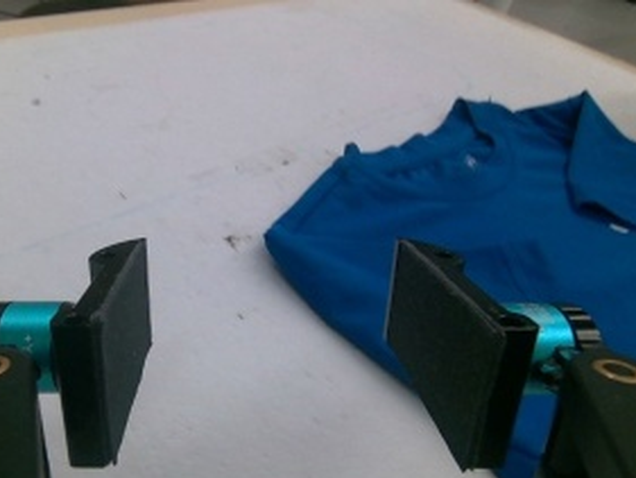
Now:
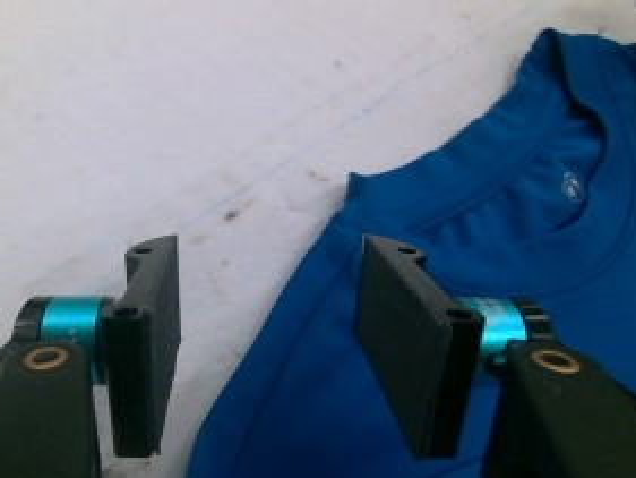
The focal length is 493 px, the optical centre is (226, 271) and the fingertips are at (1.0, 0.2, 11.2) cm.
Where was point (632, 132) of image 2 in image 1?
[514, 145]
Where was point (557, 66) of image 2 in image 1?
[467, 117]
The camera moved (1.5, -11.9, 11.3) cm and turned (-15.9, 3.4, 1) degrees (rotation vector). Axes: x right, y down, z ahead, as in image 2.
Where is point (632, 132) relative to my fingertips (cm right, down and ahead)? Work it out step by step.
Match in image 1: (514, 145)
Lens distortion: small
Corrected for the turn = (514, 145) rotated by (15.9, -3.4, -1) degrees = (504, -14)
Disparity in y = -14 - 132 = -146 px
Pixels from centre = -14 - 271 = -285 px
Depth = (focal length * move down - pixels from centre * move ahead) / disparity = (493 * (-11.9) - (-285) * 11.3) / (-146) = (-5866.7 - (-3220.5)) / (-146) = -2646.2 / (-146) = 18.1 cm
Right of the camera ≈ 15.1 cm
Down from the camera ≈ -5.2 cm
From the fingertips = (right, down, depth) - fingertips = (15.1, -5.2, 18.1) - (1.0, 0.2, 11.2) = (14.1, -5.4, 6.9) cm
Between the fingers? no
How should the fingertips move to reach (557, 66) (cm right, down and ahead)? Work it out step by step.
Match in image 1: (467, 117)
Lens distortion: small
Corrected for the turn = (467, 117) rotated by (15.9, -3.4, -1) degrees = (458, -49)
Disparity in y = -49 - 66 = -115 px
Pixels from centre = -49 - 271 = -320 px
Depth = (focal length * move down - pixels from centre * move ahead) / disparity = (493 * (-11.9) - (-320) * 11.3) / (-115) = (-5866.7 - (-3616)) / (-115) = -2250.7 / (-115) = 19.6 cm
Right of the camera ≈ 13.3 cm
Down from the camera ≈ -8.3 cm
From the fingertips = (right, down, depth) - fingertips = (13.3, -8.3, 19.6) - (1.0, 0.2, 11.2) = (12.3, -8.5, 8.4) cm
Between the fingers? no
